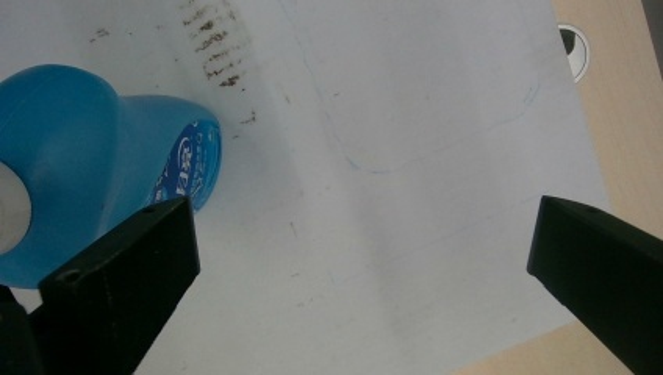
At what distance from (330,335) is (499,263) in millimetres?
162

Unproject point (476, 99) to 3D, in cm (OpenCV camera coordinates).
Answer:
(12.0, -7.3, 28.1)

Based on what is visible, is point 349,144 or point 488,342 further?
point 488,342

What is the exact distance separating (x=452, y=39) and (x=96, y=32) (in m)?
0.281

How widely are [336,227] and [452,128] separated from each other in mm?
127

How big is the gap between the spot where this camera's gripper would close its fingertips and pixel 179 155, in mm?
126

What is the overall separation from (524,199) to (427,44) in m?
0.156

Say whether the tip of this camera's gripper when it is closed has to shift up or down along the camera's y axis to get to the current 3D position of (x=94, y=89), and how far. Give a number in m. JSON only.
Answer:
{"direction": "up", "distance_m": 0.042}

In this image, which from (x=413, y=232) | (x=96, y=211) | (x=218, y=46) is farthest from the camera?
(x=413, y=232)

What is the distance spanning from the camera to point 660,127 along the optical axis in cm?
31.2

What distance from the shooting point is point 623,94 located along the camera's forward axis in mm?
307

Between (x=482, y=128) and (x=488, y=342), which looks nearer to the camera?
(x=482, y=128)

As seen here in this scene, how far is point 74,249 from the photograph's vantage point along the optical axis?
0.117 meters

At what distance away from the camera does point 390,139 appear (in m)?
0.282

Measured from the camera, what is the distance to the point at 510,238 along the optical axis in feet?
0.973

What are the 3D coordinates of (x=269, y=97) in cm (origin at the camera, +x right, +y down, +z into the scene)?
(-4.9, -7.2, 27.3)

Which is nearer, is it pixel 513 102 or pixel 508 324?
pixel 513 102

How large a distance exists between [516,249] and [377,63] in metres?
0.201

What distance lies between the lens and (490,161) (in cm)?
28.8

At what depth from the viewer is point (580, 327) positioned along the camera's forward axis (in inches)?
12.38

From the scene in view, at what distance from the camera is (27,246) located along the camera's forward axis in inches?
4.27

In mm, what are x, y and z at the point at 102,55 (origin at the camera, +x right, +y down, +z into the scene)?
(-178, -103, 263)

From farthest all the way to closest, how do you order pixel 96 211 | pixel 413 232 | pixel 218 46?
pixel 413 232 > pixel 218 46 > pixel 96 211

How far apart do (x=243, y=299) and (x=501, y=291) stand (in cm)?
22.8

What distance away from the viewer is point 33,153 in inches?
4.21

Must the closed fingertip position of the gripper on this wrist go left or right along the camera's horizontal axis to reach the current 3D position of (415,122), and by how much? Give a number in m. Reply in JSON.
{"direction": "right", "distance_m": 0.061}

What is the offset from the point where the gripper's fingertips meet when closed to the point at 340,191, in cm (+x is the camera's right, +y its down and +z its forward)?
(-0.1, -0.3, 17.2)
